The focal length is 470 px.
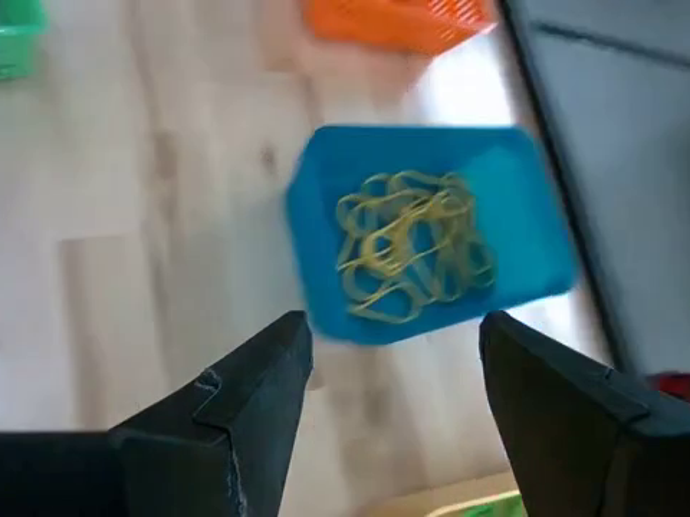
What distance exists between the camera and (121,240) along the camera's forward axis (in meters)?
0.266

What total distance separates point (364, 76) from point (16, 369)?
301mm

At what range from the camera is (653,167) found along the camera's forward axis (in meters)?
2.127

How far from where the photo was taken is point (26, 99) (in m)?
0.263

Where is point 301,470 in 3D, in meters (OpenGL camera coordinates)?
(-0.026, -0.124, -0.277)

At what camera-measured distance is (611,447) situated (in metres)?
0.062

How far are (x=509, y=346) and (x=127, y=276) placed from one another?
0.755ft

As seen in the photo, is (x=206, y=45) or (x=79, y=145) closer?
(x=79, y=145)

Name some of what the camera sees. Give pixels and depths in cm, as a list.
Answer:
- blue basket (426, 233): 35.6 cm

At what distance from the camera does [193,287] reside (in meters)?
0.276

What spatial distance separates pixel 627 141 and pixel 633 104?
0.247 m

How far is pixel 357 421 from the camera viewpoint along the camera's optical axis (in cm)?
29.9

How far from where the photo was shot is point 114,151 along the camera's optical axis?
27.6 cm

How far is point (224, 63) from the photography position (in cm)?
32.2

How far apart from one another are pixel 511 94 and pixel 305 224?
11.33 inches

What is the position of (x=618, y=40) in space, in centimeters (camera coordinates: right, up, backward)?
(138.0, 109.8, -229.4)

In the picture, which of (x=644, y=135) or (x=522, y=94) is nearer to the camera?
(x=522, y=94)
